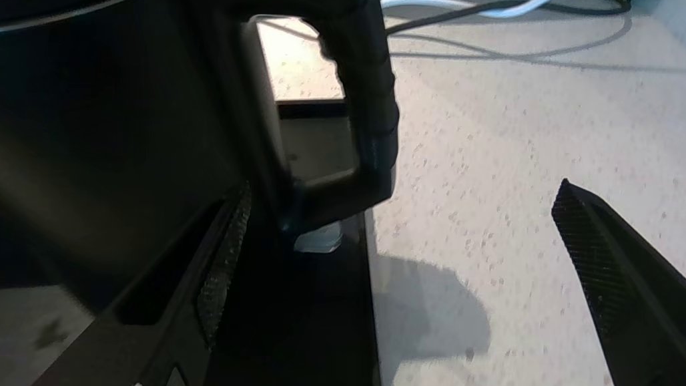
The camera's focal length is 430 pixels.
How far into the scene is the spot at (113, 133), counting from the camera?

Approximately 13.8 cm

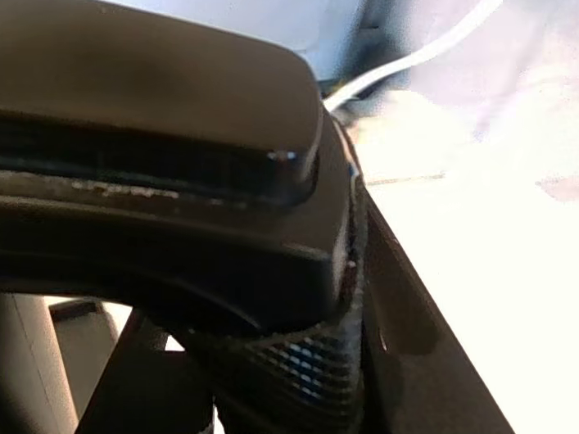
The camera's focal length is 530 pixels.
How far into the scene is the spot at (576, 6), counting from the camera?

Approximately 43.3 cm

